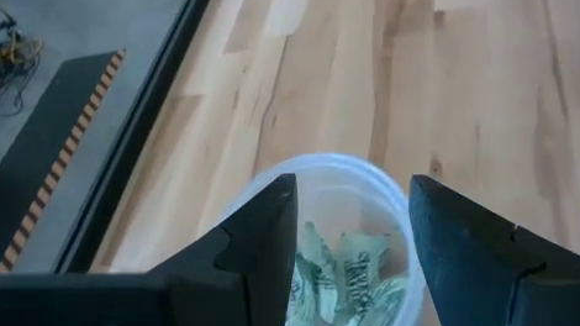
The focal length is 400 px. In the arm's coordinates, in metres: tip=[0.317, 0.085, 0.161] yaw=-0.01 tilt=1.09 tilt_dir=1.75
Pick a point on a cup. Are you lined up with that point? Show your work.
Cup: pixel (333, 248)
Going straight down, the gripper lands at: (405, 280)
Error right in the picture ~ -0.054 m
Error up in the picture ~ 0.050 m
Picture right, in the arm's axes = (cos(yaw), sin(yaw)) = (cos(-0.01), sin(-0.01)) = (1.000, -0.010)
Picture up, in the arm's axes = (-sin(yaw), cos(yaw)) = (0.010, 1.000)
Move = error right * picture right + error up * picture up = -0.054 * (1.000, -0.010) + 0.050 * (0.010, 1.000) = (-0.053, 0.051) m
Goal = tip + move = (0.317, 0.085) + (-0.053, 0.051) = (0.264, 0.136) m
Length of the move = sqrt((-0.053)**2 + 0.051**2) = 0.074 m
Lined up (within 0.02 m)? 0.074 >= 0.02, so no
